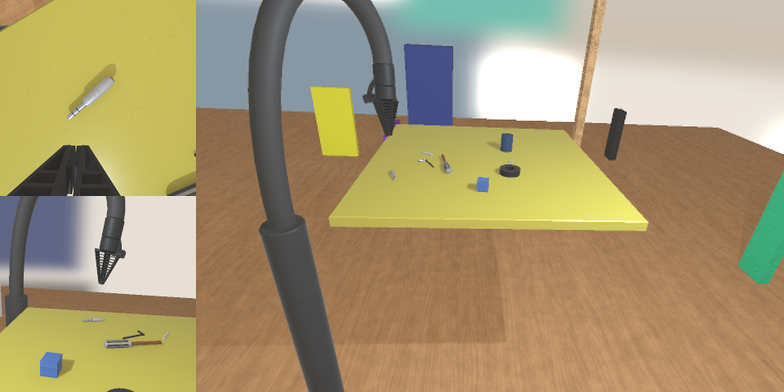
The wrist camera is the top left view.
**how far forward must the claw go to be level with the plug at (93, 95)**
11.5 cm from the fingertips.

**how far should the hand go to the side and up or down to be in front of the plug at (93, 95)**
About 0.7 cm right and 0.1 cm up.

